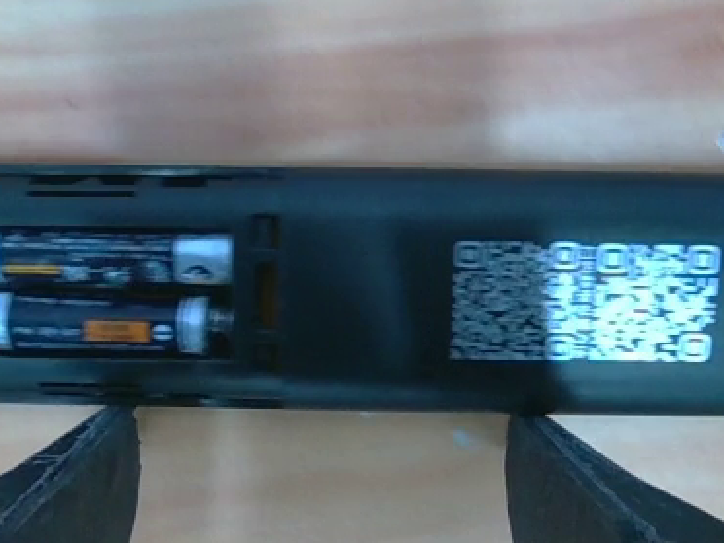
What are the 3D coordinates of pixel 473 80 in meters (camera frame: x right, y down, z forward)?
(0.018, -0.031, 0.139)

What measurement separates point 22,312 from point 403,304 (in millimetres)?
61

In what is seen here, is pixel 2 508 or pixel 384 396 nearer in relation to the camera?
pixel 2 508

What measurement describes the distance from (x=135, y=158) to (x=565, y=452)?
0.272ft

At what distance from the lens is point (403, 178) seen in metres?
0.132

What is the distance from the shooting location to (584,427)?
0.498 ft

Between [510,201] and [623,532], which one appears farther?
[510,201]

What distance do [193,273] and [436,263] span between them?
0.125 feet

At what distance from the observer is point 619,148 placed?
0.142 metres

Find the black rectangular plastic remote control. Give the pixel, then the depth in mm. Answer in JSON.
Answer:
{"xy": [372, 290], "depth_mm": 132}

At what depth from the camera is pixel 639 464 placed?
0.505 ft

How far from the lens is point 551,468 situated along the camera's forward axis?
0.392 ft

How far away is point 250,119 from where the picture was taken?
0.139 meters

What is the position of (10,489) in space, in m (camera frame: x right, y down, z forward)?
(-0.043, 0.026, 0.099)

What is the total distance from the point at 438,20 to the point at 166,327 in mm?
65

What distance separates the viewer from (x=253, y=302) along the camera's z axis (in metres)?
0.133

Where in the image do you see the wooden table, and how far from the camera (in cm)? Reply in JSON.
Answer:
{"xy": [306, 26], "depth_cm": 13.6}

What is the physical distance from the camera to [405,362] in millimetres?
134
